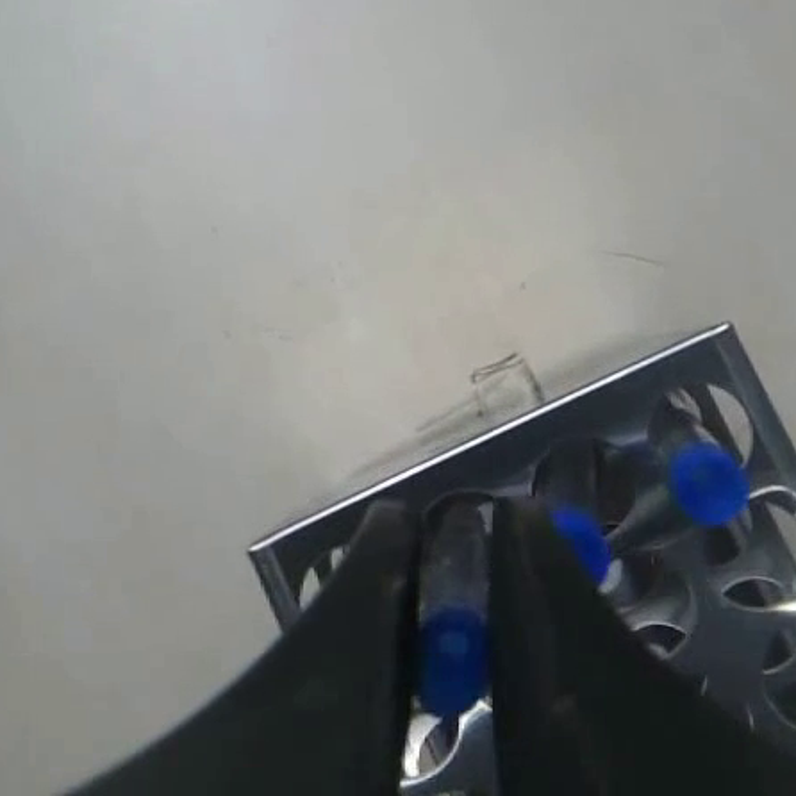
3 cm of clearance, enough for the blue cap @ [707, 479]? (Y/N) Y.
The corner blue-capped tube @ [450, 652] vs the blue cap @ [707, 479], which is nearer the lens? corner blue-capped tube
